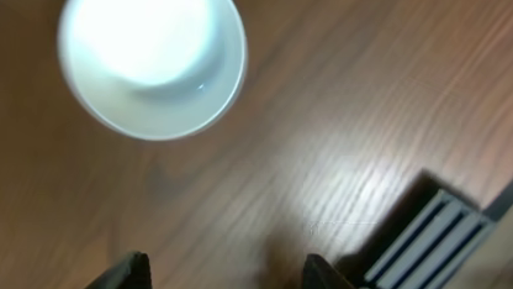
Is the target, the white bowl located at 152,40, left or right of where the fingers are?
Left.
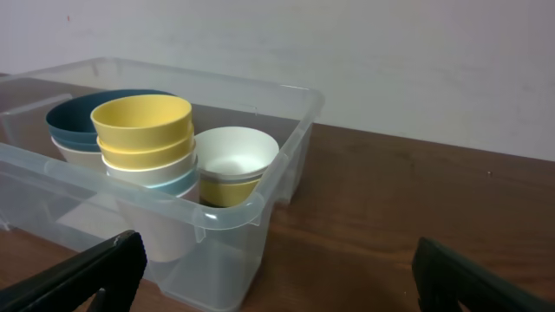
Is the target, the blue bowl located at 68,117, left or right of where the fingers are?
Left.
